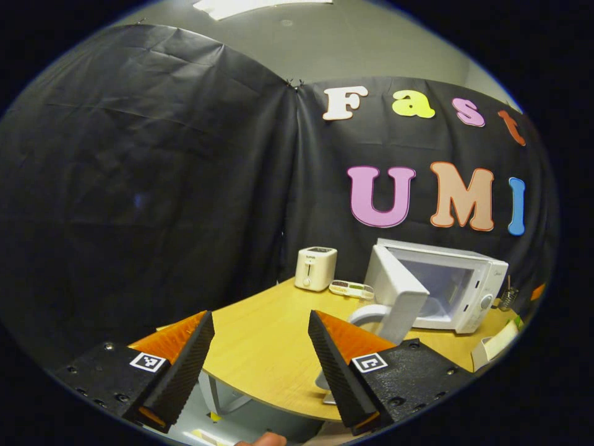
the spot at [330, 256] depth from viewpoint: 0.731 metres.
more distant: the spot at [375, 170] or the spot at [372, 344]: The spot at [375, 170].
distant one of the white toaster at [316, 267], the spot at [353, 191]: The spot at [353, 191].
farther from lens, the spot at [289, 82] or the spot at [218, 212]: The spot at [289, 82].
camera range to the spot at [182, 84]: 0.419 metres.
